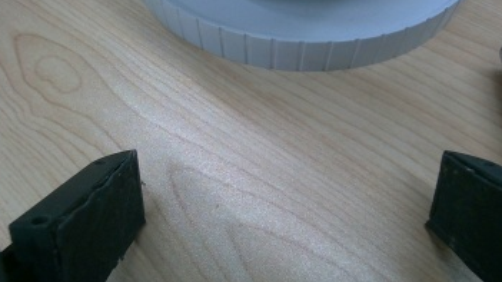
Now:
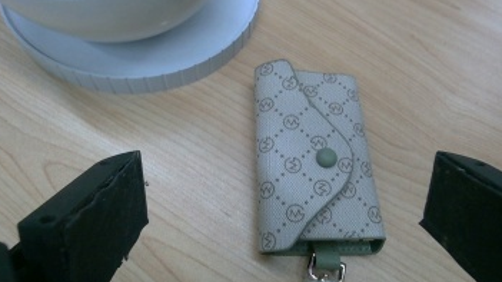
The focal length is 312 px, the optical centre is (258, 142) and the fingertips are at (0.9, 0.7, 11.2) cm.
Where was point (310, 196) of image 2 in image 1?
out of view
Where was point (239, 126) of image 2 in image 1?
[476, 132]
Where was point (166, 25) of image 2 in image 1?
out of view
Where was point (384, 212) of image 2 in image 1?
out of view
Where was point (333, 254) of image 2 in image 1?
out of view
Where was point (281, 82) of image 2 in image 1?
out of view
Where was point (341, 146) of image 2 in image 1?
out of view
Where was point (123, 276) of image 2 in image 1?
out of view
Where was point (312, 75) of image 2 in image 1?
out of view
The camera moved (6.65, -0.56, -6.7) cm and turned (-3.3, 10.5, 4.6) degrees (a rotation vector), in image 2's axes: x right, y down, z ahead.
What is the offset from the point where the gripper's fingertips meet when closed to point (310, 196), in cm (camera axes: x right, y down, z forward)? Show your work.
In image 1: out of view, so can't triangulate
Estimated depth ≈ 14.7 cm
Right of the camera = (x - centre x) * depth / focal length = (310 - 258) * 14.7 / 312 = 2.4 cm
Down from the camera = (y - centre y) * depth / focal length = (196 - 142) * 14.7 / 312 = 2.5 cm
Offset = (right, down, depth) - fingertips = (2.4, 2.5, 14.7) - (0.9, 0.7, 11.2) = (1.5, 1.8, 3.5) cm
Between the fingers? no
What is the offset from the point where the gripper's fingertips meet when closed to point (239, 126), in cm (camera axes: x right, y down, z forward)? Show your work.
In image 1: (476, 132)
Lens distortion: small
Without the rotation = (476, 132) rotated by (3.3, -10.5, -4.6) degrees = (399, 102)
Parallax in x = 399 - 239 = 160 px
Pixels from centre = 399 - 258 = 141 px
Depth = (focal length * move right - pixels from centre * move ahead) / parallax = (312 * 6.65 - 141 * (-6.7)) / 160 = (2074.8 - (-944.7)) / 160 = 3019.5 / 160 = 18.9 cm
Right of the camera = (x - centre x) * depth / focal length = (239 - 258) * 18.9 / 312 = -1.2 cm
Down from the camera = (y - centre y) * depth / focal length = (126 - 142) * 18.9 / 312 = -1.0 cm
Offset = (right, down, depth) - fingertips = (-1.2, -1.0, 18.9) - (0.9, 0.7, 11.2) = (-2.1, -1.7, 7.7) cm
Between the fingers? no
